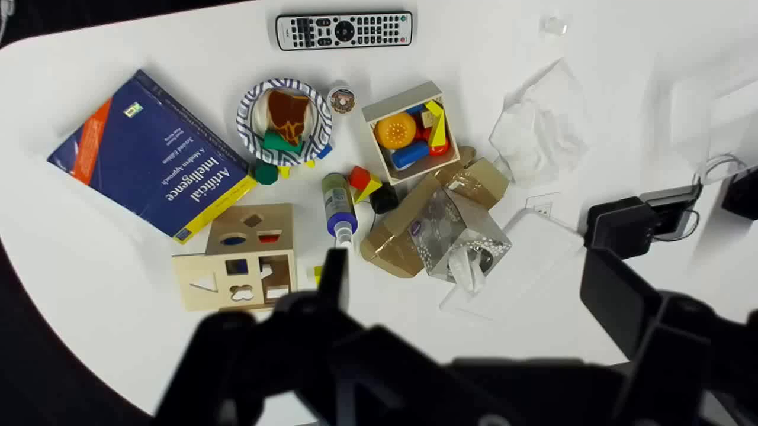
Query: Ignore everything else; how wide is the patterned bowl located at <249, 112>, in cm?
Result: Just about 14.5 cm.
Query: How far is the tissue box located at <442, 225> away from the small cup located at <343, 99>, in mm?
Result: That's roughly 284 mm.
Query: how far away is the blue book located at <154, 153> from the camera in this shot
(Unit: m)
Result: Approximately 0.654 m.
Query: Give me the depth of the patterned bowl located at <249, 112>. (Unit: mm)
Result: Looks like 662 mm.
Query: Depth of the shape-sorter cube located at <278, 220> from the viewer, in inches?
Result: 29.7 in.
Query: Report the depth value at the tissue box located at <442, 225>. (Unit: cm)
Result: 79.2 cm.
